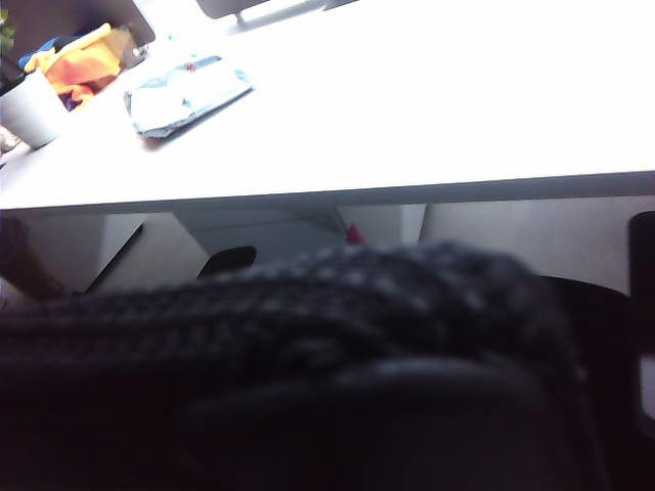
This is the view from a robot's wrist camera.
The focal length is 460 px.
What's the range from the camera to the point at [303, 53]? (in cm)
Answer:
84cm.
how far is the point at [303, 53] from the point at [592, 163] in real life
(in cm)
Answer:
61cm.
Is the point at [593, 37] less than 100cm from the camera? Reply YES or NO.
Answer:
YES.
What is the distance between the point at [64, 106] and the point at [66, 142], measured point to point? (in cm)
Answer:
29cm.
